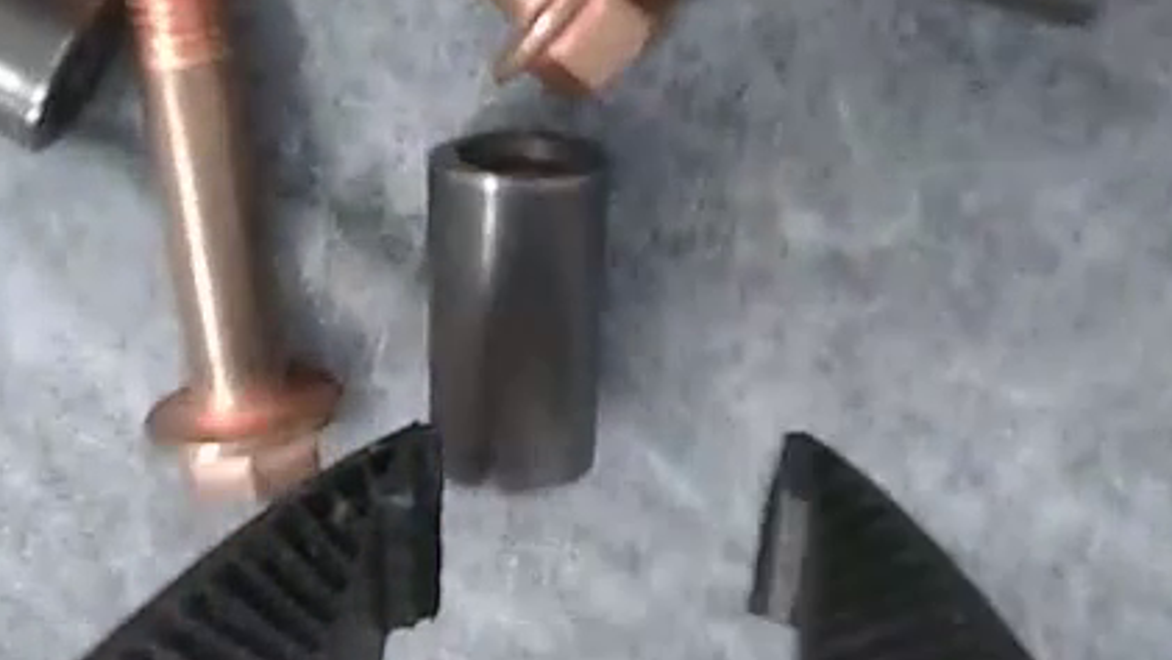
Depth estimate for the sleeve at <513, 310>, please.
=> 12.3 centimetres
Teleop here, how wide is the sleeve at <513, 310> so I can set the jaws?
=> 1.7 centimetres
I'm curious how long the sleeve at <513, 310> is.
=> 3.7 centimetres
